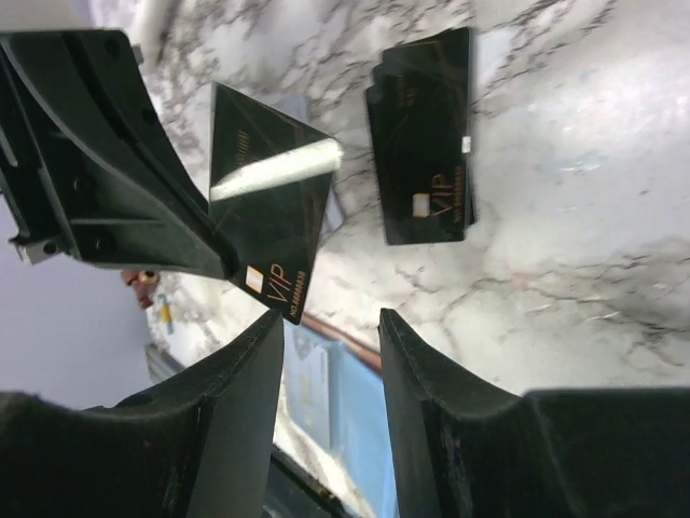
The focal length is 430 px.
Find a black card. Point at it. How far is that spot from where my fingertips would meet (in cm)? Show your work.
Where the fingertips would meet: at (330, 317), depth ≈ 14.9 cm
Black card: at (417, 97), depth ≈ 19.7 cm
Ahead = object depth - fingertip depth = 19.7 - 14.9 = 4.8 cm
Right of the fingertips ≈ 3.9 cm
Down from the fingertips ≈ -9.6 cm
Total distance = √(ahead² + right² + down²) = √(4.8² + 3.9² + (-9.6)²) = 11.4 cm
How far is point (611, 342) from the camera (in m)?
0.154
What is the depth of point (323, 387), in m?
0.296
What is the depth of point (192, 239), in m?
0.181
